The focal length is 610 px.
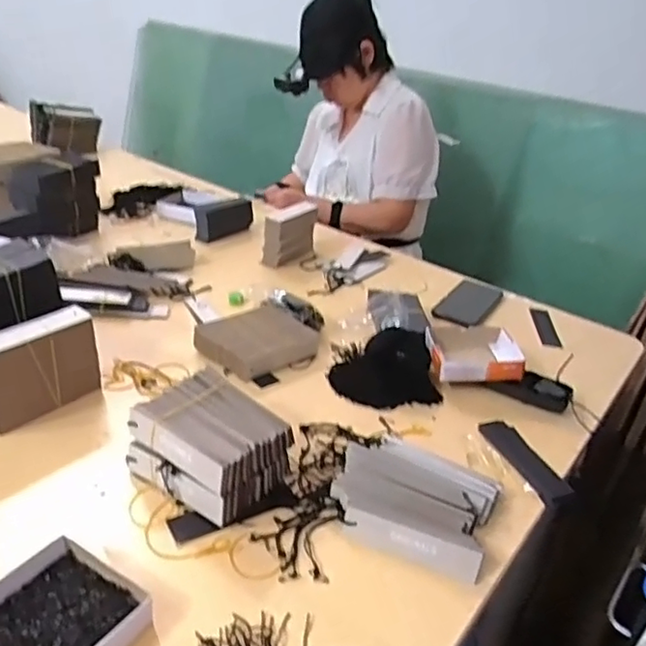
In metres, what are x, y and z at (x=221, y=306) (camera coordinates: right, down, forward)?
(-0.155, -0.026, 0.939)

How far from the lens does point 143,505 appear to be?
577 mm

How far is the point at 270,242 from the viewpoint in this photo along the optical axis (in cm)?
105.7

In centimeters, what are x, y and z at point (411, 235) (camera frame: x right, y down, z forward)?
(22.3, -22.0, 154.9)

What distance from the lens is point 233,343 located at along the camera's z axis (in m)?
0.768

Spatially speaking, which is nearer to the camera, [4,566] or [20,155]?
[4,566]

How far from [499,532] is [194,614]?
0.972 feet

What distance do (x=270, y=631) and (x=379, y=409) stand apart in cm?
32.5

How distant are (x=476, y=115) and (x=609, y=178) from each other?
46.6 centimetres

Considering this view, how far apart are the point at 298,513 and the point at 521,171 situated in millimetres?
1636

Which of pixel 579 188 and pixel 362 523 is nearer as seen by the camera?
pixel 362 523

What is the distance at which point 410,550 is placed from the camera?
0.544 m

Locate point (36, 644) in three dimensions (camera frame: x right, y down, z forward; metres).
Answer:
(-0.208, 0.234, 0.439)

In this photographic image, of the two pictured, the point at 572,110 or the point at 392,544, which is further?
the point at 572,110

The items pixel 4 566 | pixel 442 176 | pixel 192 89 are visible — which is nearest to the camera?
pixel 4 566

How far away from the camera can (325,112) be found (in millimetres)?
1552

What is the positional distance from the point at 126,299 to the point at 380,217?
690 millimetres

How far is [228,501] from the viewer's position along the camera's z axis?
1.794ft

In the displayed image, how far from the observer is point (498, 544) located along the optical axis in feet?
1.900

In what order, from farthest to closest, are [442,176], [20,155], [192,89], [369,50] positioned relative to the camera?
[192,89] > [442,176] > [369,50] > [20,155]

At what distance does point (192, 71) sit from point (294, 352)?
79.32 inches

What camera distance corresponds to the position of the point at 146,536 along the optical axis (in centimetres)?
54.4

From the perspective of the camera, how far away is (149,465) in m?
0.589
